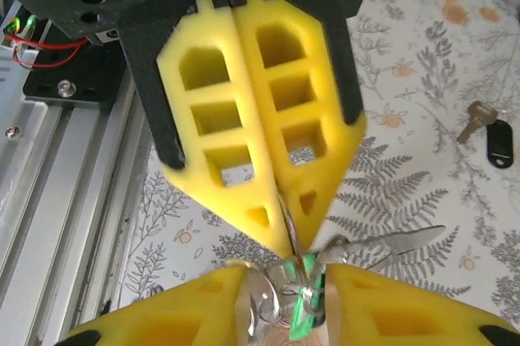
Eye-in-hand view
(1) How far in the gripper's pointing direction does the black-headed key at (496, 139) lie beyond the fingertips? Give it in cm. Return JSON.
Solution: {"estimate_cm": 23.6}
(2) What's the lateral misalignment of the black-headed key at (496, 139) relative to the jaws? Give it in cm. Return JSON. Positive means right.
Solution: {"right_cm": 18.3}
